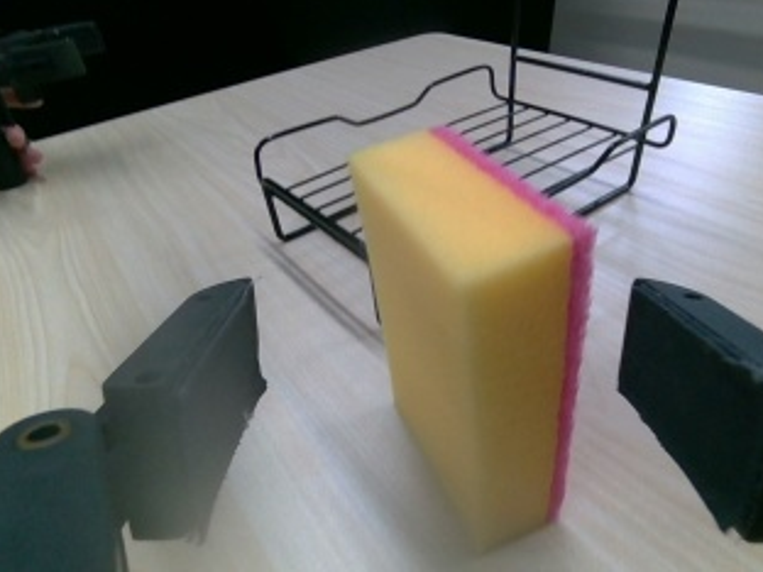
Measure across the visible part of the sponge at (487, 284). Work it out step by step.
Real size ≈ 12.0 cm
Endpoints: (459, 136), (535, 530)
Size in the image = √((535 − 459)² + (530 − 136)²) = 401 px
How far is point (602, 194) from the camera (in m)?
0.33
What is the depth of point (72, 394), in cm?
23.5
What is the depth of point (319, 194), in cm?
36.1
